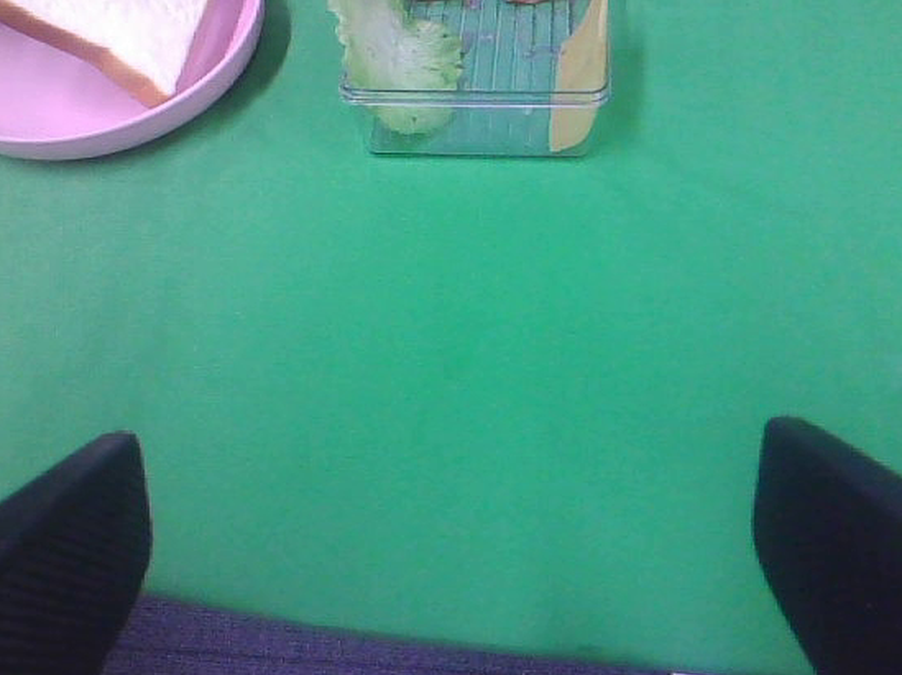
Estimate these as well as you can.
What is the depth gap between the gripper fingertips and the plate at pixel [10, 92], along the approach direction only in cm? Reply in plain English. That'd be 37.5 cm.
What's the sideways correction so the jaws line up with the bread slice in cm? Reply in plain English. Estimate: 16.9 cm to the left.
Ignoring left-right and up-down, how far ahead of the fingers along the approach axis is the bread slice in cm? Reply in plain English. About 39.2 cm, forward only.
